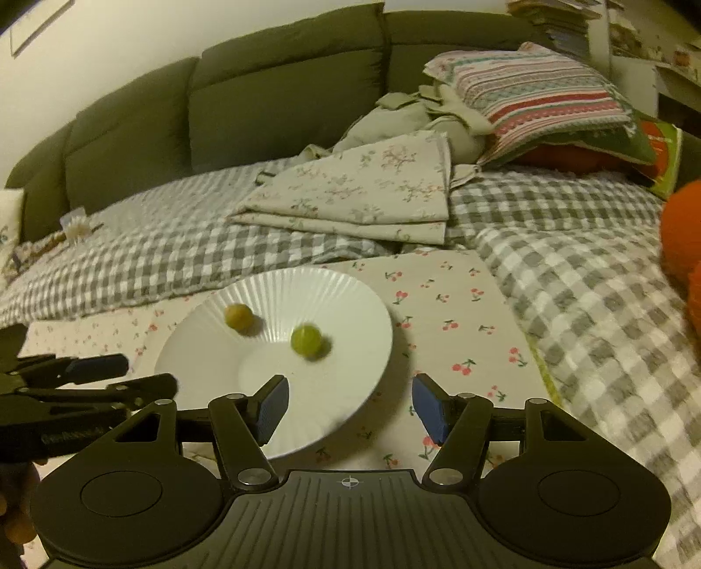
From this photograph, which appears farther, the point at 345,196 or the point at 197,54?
the point at 197,54

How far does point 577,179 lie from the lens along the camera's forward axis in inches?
16.62

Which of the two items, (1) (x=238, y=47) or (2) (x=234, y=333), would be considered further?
(1) (x=238, y=47)

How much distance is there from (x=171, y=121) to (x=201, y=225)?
61.8cm

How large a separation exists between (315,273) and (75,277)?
1.522 ft

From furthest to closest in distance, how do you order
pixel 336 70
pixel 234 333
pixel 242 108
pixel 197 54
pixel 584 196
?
pixel 197 54
pixel 242 108
pixel 336 70
pixel 584 196
pixel 234 333

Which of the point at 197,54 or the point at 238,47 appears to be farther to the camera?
the point at 197,54

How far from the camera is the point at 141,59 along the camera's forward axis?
771mm

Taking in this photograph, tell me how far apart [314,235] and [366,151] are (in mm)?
202

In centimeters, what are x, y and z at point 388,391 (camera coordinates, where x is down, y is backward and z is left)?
(6.8, -24.8, -2.9)

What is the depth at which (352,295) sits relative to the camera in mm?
298

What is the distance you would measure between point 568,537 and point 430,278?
0.303 m

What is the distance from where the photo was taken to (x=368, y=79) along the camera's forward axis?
68.7 cm

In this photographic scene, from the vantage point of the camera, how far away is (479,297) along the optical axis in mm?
279

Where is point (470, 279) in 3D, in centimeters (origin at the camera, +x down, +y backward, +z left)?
(-2.2, -30.2, -11.5)

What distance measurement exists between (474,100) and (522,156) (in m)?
0.124

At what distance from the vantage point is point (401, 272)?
0.343 m

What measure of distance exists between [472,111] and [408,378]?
41.8 centimetres

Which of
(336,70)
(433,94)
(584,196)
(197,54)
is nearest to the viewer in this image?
(584,196)

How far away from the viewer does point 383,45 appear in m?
0.661

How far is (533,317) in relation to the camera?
0.794 feet

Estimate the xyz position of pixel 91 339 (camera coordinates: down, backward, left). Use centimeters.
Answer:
(5.4, -36.9, 38.4)

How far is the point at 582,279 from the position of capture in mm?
222
